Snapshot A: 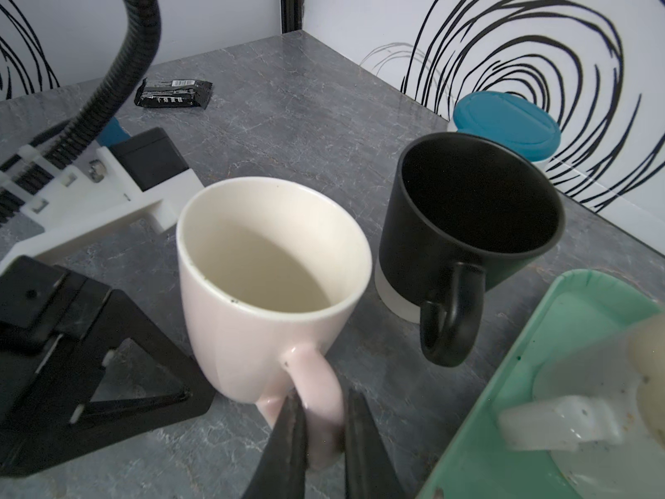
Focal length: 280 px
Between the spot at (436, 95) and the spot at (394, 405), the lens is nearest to the spot at (394, 405).
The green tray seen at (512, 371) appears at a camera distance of one hundred ninety-nine millimetres.
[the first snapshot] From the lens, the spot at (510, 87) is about three hundred fifty-two millimetres away.
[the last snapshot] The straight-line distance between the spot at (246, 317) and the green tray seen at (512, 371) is one hundred ninety-nine millimetres.
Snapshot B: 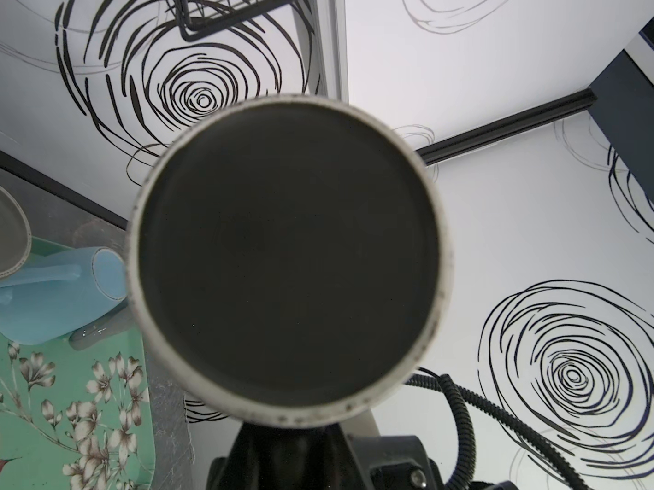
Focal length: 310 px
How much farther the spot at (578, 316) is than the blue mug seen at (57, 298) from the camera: three hundred thirty-one millimetres.
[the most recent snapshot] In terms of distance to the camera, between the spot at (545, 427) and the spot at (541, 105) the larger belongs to the spot at (541, 105).
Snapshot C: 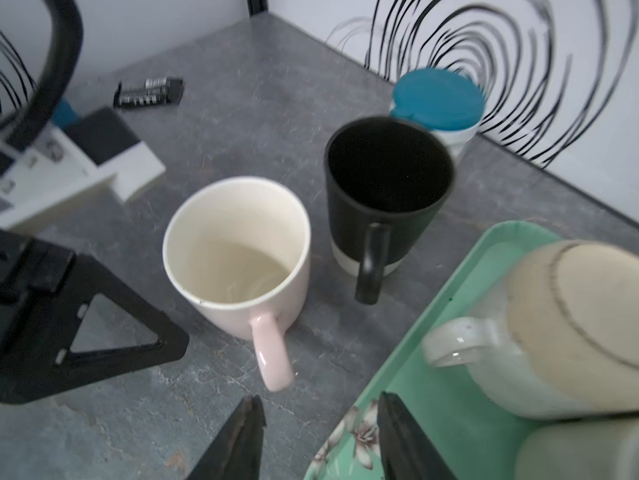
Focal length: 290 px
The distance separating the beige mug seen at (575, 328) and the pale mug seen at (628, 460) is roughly fifty-two millimetres.
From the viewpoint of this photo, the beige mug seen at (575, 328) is one hundred thirty-nine millimetres away.
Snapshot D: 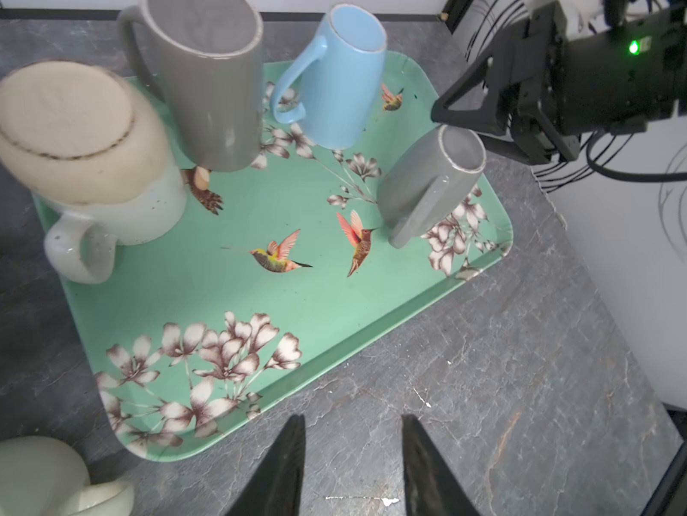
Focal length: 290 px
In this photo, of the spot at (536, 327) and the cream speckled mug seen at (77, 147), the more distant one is the spot at (536, 327).
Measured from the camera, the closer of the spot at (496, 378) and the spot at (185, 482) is the spot at (185, 482).
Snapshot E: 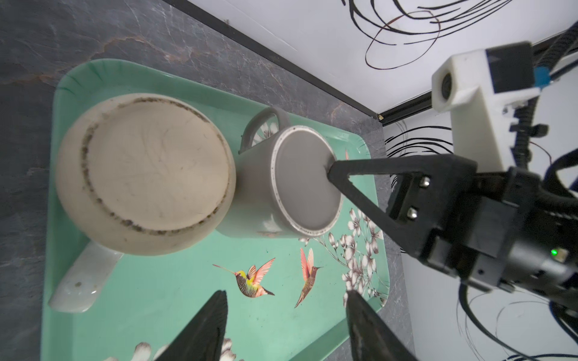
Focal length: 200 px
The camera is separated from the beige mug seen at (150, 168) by one hundred millimetres.
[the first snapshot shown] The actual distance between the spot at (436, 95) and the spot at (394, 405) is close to four hundred eight millimetres.
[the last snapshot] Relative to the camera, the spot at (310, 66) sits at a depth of three hundred eighty-six millimetres.
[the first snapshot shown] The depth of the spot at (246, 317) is eighty-five millimetres.
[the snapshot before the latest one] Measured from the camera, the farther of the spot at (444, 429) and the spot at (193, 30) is the spot at (444, 429).
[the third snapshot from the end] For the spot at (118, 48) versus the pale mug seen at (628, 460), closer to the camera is the pale mug seen at (628, 460).
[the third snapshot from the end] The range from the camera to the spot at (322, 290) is two hundred fifty-three millimetres.
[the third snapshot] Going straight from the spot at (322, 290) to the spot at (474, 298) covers one hundred thirty-three millimetres.
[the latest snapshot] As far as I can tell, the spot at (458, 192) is one hundred twenty-six millimetres from the camera.
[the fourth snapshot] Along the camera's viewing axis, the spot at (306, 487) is two hundred thirty-four millimetres out.
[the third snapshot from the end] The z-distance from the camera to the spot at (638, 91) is two hundred seventy-seven millimetres.
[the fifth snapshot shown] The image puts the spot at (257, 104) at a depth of two hundred fifty-four millimetres.
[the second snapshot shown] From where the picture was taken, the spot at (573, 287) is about six hundred seventeen millimetres away.
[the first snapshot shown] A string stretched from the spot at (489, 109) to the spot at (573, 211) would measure one hundred fifty-six millimetres.
